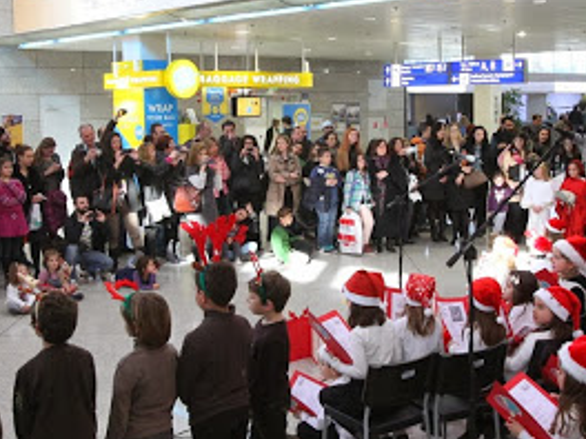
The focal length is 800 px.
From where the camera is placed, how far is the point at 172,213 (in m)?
11.2

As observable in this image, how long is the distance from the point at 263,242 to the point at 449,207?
2.91 meters

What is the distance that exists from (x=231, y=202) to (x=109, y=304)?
2999 mm

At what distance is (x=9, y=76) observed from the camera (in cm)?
1712

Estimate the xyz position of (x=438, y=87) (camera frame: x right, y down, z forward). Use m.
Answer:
(2.83, -2.57, 15.25)

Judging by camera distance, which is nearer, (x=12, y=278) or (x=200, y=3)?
(x=12, y=278)

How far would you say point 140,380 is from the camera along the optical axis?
3.67 meters

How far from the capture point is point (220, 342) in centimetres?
380

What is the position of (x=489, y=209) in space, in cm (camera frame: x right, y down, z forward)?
(279, -15, 1122)

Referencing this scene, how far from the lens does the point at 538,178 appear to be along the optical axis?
10088 mm

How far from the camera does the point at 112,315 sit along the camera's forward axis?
27.8ft

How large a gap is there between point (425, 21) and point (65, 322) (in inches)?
466

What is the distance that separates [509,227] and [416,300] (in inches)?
291

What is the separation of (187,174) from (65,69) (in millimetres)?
8335

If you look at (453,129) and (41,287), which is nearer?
(41,287)

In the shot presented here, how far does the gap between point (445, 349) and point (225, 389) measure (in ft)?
4.94

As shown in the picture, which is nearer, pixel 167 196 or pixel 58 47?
pixel 167 196

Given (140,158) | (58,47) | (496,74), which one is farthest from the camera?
(58,47)

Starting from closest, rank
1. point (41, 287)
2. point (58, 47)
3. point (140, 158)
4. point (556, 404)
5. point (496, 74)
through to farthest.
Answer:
point (556, 404)
point (41, 287)
point (140, 158)
point (496, 74)
point (58, 47)

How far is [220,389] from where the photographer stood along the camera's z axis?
12.5 ft

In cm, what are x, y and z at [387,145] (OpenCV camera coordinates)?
(140, -111, 1173)

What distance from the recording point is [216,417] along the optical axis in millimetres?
3808

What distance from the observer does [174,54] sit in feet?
62.9
